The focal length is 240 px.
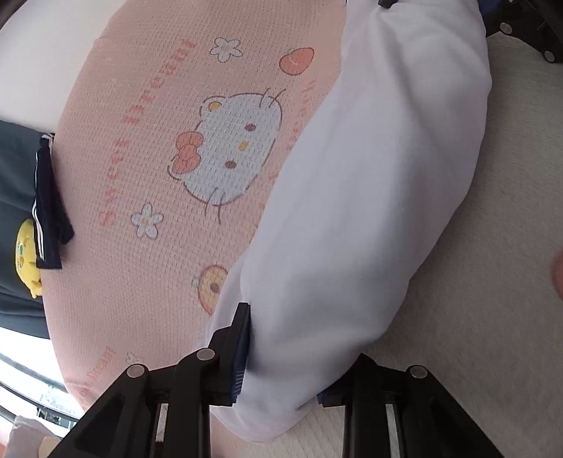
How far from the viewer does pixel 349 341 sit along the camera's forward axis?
2.81 inches

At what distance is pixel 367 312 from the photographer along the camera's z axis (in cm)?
7.1

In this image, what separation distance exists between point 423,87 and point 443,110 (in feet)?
0.04

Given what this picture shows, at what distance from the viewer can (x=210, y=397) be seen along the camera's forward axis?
56 mm

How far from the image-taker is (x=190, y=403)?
0.151 ft

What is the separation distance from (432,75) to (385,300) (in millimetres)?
85

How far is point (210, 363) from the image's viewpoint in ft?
0.21

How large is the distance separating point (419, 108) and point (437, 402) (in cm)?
9.5

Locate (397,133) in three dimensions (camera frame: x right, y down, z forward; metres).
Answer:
(0.037, -0.031, 0.065)

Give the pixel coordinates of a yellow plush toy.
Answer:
[28,251]

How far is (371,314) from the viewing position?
7.1 cm

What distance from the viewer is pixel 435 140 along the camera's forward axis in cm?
6.3

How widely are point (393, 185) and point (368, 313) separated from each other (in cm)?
4.2

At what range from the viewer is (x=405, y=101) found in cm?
6.5

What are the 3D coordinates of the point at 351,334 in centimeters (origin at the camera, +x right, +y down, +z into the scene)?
(2.4, 3.6, 7.2)

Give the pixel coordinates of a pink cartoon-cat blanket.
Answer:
[157,148]
